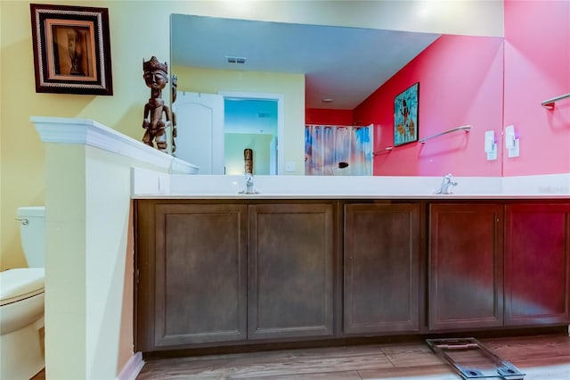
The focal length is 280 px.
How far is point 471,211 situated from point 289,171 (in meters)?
1.08

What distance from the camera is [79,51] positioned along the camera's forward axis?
1.74 m

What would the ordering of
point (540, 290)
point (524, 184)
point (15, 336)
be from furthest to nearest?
point (524, 184)
point (540, 290)
point (15, 336)

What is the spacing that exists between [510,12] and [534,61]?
1.53ft

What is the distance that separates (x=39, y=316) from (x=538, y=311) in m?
2.49

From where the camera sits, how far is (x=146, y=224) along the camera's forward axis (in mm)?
1307

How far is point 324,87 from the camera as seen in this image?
201cm

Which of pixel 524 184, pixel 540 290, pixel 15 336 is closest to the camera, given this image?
pixel 15 336

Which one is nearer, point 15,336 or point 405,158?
point 15,336

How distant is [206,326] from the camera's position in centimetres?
135

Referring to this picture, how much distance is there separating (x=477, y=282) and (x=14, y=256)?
2666 millimetres

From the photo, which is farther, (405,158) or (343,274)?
(405,158)

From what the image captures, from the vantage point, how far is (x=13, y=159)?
5.69ft

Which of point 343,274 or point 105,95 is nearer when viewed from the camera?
point 343,274

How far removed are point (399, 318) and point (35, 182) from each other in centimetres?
227

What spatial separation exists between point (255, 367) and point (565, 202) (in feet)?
6.14

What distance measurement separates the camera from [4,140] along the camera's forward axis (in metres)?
1.73

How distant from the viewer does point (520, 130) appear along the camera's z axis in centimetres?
195

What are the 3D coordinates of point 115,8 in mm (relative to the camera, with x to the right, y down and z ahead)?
(-1075, -1149, 1787)

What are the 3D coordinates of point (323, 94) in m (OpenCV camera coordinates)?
(0.28, -0.68, 2.02)

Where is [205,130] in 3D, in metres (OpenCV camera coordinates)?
(-0.54, -0.40, 1.91)

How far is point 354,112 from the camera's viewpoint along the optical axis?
6.71 feet

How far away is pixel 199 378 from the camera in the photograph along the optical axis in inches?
49.7
